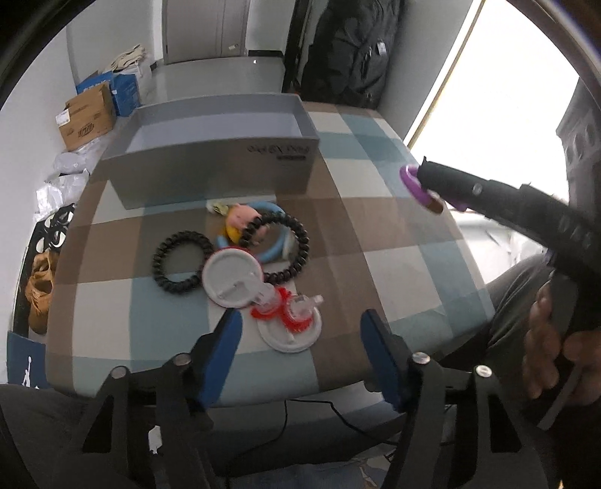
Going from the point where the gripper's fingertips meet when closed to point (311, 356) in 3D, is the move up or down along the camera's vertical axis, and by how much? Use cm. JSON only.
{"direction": "down", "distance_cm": 3.1}

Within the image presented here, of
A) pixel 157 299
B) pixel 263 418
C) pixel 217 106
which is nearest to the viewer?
pixel 157 299

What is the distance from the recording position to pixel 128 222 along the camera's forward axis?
0.168m

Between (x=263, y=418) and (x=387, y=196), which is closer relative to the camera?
(x=387, y=196)

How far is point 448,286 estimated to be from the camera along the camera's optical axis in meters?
0.188

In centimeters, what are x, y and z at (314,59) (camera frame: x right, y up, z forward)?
(3.8, 50.9, 43.6)

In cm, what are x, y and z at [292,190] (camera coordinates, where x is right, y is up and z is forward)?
(-0.7, 6.1, 20.9)

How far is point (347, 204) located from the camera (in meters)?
0.217

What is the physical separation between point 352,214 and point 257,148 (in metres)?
0.106

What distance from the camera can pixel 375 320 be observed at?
98 mm

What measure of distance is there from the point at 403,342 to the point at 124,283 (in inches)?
7.46

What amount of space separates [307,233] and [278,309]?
73 millimetres

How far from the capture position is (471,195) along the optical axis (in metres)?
0.090

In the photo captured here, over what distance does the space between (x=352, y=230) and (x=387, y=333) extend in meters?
0.126

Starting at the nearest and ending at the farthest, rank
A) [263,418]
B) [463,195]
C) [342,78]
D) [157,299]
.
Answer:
[463,195], [157,299], [342,78], [263,418]

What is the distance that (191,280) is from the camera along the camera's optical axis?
0.147 meters

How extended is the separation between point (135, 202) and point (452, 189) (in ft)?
0.797

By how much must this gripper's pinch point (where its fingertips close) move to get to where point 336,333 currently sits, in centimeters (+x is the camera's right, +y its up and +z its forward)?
(2.6, -1.9, 2.3)

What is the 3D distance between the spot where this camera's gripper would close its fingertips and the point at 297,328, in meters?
0.018

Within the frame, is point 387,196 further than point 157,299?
Yes

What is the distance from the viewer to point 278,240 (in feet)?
0.561

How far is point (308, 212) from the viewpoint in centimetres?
20.4

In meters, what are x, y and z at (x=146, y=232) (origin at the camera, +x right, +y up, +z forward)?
(-0.131, 0.021, 0.167)

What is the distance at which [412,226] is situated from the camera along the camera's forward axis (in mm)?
218

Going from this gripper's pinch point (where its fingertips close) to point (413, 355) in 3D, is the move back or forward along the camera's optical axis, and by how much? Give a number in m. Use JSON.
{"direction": "back", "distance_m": 0.056}

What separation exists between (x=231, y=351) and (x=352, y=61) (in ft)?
1.845

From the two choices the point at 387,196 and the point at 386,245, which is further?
the point at 387,196
